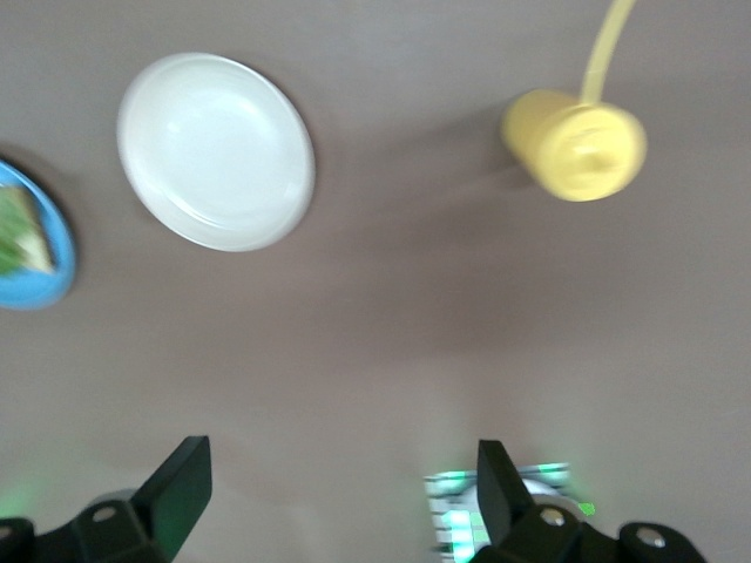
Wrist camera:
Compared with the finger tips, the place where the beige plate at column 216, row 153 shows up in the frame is higher.
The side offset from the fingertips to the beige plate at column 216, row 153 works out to 6.3 in left.
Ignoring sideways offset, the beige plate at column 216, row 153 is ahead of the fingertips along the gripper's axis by 13.5 in.
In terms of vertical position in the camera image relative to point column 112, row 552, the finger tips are further up.
